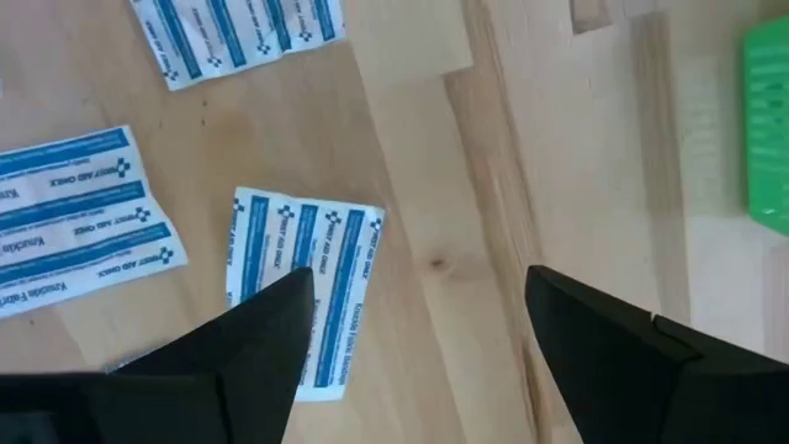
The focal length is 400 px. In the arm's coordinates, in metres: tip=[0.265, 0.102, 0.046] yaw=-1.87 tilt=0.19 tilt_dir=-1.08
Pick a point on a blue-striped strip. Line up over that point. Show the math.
Blue-striped strip: at (329, 344)
Spot straight below the gripper: (399, 236)
Offset right in the picture ≈ -0.031 m
Offset up in the picture ≈ -0.046 m
Picture right, in the arm's axes = (cos(yaw), sin(yaw)) = (cos(-1.87), sin(-1.87)) = (-0.295, -0.956)
Picture up, in the arm's axes = (-sin(yaw), cos(yaw)) = (0.956, -0.295)
Move = offset right · picture right + offset up · picture up = -0.031 · (-0.295, -0.956) + (-0.046) · (0.956, -0.295) = (-0.035, 0.043) m
Target = tip + move = (0.265, 0.102) + (-0.035, 0.043) = (0.230, 0.145) m
Distance to move = √((-0.035)² + 0.043²) = 0.055 m
Lined up before the move (within 0.02 m)? 0.055 ≥ 0.02, so no
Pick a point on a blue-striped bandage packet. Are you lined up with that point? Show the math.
Blue-striped bandage packet: at (89, 236)
Spot straight below the gripper: (399, 236)
Offset right in the picture ≈ -0.113 m
Offset up in the picture ≈ 0.006 m
Picture right, in the arm's axes = (cos(yaw), sin(yaw)) = (cos(-1.87), sin(-1.87)) = (-0.295, -0.956)
Picture up, in the arm's axes = (-sin(yaw), cos(yaw)) = (0.956, -0.295)
Move = offset right · picture right + offset up · picture up = -0.113 · (-0.295, -0.956) + 0.006 · (0.956, -0.295) = (0.039, 0.106) m
Target = tip + move = (0.265, 0.102) + (0.039, 0.106) = (0.304, 0.208) m
Distance to move = √(0.039² + 0.106²) = 0.113 m
Lined up (within 0.02 m)? 0.113 ≥ 0.02, so no
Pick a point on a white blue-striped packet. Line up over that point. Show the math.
White blue-striped packet: at (215, 37)
Spot straight below the gripper: (399, 236)
Offset right in the picture ≈ -0.064 m
Offset up in the picture ≈ 0.073 m
Picture right, in the arm's axes = (cos(yaw), sin(yaw)) = (cos(-1.87), sin(-1.87)) = (-0.295, -0.956)
Picture up, in the arm's axes = (-sin(yaw), cos(yaw)) = (0.956, -0.295)
Move = offset right · picture right + offset up · picture up = -0.064 · (-0.295, -0.956) + 0.073 · (0.956, -0.295) = (0.089, 0.040) m
Target = tip + move = (0.265, 0.102) + (0.089, 0.040) = (0.354, 0.142) m
Distance to move = √(0.089² + 0.040²) = 0.098 m
Lined up before the move (within 0.02 m)? 0.098 ≥ 0.02, so no
